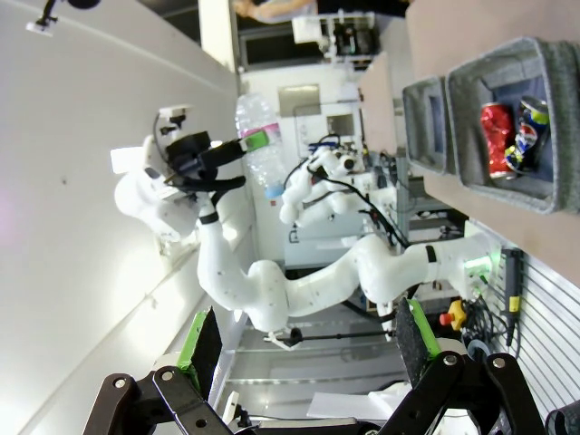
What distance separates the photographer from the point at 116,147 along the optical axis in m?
2.223

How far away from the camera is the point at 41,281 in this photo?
1.401 m

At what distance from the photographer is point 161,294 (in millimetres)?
2689

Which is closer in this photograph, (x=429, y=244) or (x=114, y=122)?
(x=429, y=244)

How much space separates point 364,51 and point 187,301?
14.974ft

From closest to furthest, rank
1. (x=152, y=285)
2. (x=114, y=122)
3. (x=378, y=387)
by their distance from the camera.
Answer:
1. (x=114, y=122)
2. (x=152, y=285)
3. (x=378, y=387)

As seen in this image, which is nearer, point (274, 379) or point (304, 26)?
point (274, 379)

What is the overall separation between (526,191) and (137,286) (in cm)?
250.3

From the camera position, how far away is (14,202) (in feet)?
4.106

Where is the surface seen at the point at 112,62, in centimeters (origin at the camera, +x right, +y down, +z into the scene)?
(-137.1, -127.4, 211.6)

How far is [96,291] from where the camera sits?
6.114 feet

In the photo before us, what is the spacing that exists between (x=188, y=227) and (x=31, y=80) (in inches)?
63.29

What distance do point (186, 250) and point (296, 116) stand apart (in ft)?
13.115

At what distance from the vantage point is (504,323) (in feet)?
2.383

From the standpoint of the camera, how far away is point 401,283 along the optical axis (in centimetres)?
83.8

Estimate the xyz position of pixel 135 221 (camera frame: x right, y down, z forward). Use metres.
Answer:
(-1.203, -0.031, 2.424)

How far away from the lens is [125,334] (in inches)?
82.30

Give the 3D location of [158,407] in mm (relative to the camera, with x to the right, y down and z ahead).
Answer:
(-46, 65, 99)

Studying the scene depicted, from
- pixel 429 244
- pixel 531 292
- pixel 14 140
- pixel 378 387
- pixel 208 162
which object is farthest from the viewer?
pixel 378 387

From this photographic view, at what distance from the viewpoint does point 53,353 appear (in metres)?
1.386

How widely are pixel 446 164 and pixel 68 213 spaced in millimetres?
1950

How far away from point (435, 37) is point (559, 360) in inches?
32.40

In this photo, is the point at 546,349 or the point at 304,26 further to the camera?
the point at 304,26
